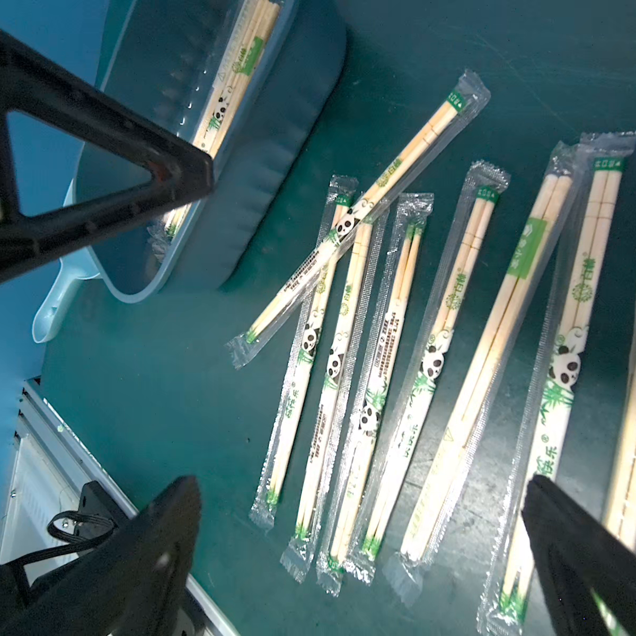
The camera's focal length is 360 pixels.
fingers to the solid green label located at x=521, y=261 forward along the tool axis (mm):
104
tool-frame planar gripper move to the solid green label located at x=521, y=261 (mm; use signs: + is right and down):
(81, -28)
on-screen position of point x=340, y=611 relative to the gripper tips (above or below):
below
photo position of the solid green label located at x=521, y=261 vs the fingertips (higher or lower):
higher
